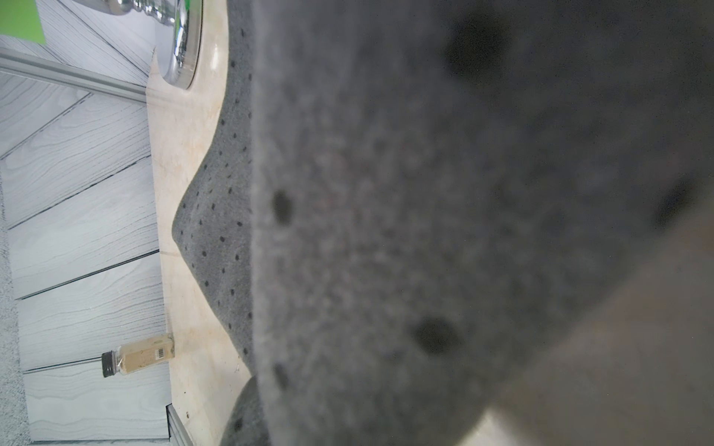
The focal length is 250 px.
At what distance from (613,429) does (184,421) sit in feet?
2.149

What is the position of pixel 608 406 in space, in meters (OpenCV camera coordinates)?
(0.066, 0.041, 0.064)

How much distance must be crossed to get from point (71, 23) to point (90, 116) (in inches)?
6.81

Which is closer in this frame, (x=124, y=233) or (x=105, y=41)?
(x=105, y=41)

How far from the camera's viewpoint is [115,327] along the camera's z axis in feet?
1.790

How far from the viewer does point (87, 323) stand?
52.1cm

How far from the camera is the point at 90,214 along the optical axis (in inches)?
20.99

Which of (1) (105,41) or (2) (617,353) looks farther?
(1) (105,41)

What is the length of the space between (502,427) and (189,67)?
39.8 centimetres

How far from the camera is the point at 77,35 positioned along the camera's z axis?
448 mm

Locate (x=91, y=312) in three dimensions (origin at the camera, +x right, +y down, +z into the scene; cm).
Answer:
(-55.2, 15.6, 52.4)

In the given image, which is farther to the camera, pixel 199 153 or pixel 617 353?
pixel 199 153

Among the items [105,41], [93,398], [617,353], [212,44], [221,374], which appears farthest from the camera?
[93,398]

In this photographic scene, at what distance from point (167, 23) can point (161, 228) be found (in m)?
0.386

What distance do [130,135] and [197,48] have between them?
1.496ft

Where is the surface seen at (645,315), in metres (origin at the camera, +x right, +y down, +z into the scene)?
(0.072, 0.019, 0.062)

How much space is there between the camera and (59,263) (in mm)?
502

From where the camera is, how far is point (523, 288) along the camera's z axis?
2.71 inches

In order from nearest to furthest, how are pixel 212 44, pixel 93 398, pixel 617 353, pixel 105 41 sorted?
pixel 617 353 → pixel 212 44 → pixel 105 41 → pixel 93 398

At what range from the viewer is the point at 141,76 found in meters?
0.550

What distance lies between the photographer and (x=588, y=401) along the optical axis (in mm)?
67

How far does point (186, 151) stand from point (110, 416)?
58.7 cm

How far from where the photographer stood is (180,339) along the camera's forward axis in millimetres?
461
